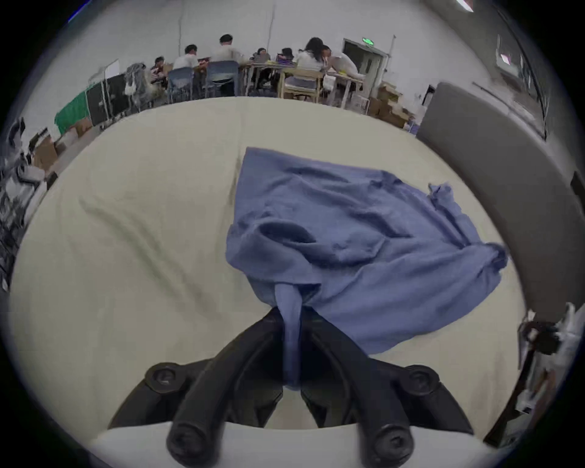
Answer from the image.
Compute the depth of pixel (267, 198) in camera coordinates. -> 23.5 cm, roughly.
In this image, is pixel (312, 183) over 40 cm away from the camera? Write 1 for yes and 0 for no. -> 0
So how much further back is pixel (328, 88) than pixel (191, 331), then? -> I'd say 262.1 cm.
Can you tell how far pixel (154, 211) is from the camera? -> It's 19.8 cm away.
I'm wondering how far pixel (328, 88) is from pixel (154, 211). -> They're about 409.7 cm apart.
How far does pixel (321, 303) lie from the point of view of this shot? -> Around 15.1 cm.
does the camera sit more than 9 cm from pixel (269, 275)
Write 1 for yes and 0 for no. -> 1
